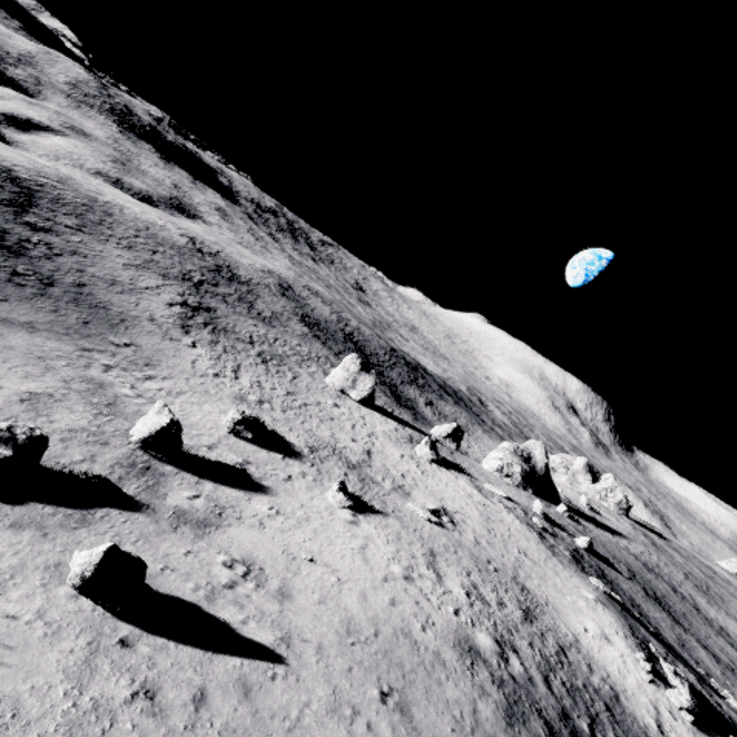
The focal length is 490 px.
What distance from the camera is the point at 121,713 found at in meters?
7.95

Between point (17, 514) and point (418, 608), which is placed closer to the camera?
point (17, 514)

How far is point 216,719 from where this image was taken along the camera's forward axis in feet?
28.9

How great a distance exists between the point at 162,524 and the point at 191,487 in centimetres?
414

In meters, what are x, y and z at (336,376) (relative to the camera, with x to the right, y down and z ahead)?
(-3.76, 1.28, 57.58)

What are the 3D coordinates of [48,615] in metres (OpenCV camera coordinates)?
(-6.60, 5.13, 9.43)

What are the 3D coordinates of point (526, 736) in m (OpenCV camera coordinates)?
(4.67, 10.92, 14.00)

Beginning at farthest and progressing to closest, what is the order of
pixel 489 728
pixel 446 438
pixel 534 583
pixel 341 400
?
pixel 446 438 → pixel 341 400 → pixel 534 583 → pixel 489 728

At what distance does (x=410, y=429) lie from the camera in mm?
58950

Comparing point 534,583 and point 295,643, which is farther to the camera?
point 534,583

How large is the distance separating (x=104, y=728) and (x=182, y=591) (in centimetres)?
479

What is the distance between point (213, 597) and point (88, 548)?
3560mm

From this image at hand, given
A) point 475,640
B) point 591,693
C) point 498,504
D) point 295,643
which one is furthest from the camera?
point 498,504

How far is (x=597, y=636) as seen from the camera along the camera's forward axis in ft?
85.6

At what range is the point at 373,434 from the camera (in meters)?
47.2

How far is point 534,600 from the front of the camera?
26389 millimetres

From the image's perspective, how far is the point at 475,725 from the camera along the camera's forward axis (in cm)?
1295

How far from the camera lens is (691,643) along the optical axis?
44.4 meters

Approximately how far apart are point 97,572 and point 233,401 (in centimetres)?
2804

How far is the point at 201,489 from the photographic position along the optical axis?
19829 mm

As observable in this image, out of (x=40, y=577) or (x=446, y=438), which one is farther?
(x=446, y=438)

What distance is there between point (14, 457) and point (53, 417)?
271 inches

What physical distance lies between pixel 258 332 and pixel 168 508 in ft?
148
